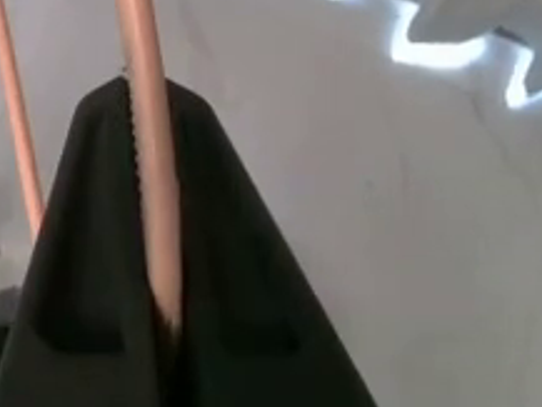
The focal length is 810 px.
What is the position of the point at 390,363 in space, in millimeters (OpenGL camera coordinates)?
(153, -216, -1205)

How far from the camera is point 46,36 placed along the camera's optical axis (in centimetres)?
120.0

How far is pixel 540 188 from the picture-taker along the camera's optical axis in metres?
1.348

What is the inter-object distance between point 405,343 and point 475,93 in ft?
1.355

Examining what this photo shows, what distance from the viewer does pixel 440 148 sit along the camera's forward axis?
1322mm

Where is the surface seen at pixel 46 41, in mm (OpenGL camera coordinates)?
(-342, 248, -1197)

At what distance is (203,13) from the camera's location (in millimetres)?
1281

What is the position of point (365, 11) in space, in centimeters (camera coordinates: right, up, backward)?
(14.6, 31.0, -135.3)

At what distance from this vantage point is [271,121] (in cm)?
126.1

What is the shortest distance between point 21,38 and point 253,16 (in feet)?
1.217

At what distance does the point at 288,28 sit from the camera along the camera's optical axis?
51.57 inches

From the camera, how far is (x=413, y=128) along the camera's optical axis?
1319 millimetres

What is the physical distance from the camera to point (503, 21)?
1.338m

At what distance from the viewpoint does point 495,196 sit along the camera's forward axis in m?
1.325

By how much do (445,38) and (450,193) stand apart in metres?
0.244
